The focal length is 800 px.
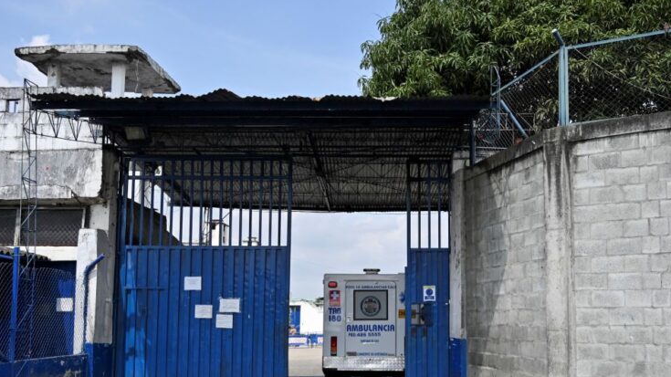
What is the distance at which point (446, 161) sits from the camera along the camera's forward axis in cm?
1506

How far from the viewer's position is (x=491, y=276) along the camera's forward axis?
12507mm

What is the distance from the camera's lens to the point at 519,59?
16.9 metres

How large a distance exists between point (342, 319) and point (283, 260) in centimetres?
377

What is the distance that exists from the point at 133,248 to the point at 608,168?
28.1 feet

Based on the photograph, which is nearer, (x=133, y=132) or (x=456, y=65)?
(x=133, y=132)

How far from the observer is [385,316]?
17798mm

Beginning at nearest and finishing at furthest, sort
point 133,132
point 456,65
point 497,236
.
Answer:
point 497,236 → point 133,132 → point 456,65

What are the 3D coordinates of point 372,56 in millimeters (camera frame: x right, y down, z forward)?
(875, -3096, 18742)

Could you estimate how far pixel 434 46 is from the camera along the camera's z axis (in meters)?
18.3

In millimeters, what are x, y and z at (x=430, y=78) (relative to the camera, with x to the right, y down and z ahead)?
(2024, -2336, 17100)

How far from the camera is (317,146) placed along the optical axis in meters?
15.3

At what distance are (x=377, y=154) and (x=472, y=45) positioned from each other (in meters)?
3.87

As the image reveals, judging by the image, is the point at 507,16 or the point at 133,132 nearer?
the point at 133,132

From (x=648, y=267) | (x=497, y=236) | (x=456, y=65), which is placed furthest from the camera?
(x=456, y=65)

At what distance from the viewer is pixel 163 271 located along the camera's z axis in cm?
1455

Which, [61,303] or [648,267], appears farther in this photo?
[61,303]

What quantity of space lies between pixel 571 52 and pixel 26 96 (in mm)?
10617

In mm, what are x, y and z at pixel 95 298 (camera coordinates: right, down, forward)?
(-4077, 1860, 13558)

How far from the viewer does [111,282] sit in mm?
14371

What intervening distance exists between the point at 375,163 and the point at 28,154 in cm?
685

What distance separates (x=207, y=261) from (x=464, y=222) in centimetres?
468

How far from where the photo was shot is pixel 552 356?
33.7 feet
